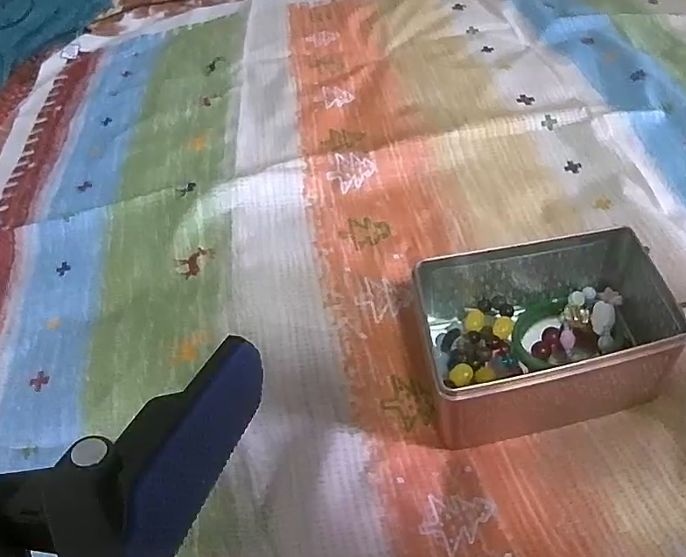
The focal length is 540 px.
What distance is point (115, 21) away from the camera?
78.0 cm

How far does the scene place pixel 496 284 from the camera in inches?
13.10

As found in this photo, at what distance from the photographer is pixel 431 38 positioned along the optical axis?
60.8cm

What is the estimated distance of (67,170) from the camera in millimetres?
531

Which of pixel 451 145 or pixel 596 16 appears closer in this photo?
pixel 451 145

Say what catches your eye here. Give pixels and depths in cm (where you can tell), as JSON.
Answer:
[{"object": "open metal tin", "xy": [560, 408], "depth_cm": 27.6}, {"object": "striped cloth", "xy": [311, 475], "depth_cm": 29.2}, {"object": "green bangle", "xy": [523, 323]}]

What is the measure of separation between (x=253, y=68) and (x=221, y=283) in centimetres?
32.0

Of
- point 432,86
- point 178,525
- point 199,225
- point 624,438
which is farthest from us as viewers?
point 432,86

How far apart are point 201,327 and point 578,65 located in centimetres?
48.8

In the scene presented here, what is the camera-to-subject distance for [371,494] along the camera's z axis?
28.1 cm

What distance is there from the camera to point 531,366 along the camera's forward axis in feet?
1.038

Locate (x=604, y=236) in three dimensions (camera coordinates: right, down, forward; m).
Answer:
(0.161, -0.024, 0.306)

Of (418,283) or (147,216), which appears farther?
(147,216)

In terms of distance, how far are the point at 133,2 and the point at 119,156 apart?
467 millimetres

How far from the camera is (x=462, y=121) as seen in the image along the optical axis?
475mm

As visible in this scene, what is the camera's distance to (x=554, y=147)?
0.450 m

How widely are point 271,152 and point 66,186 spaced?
0.230m

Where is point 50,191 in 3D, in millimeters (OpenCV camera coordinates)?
(-318, -77, 510)
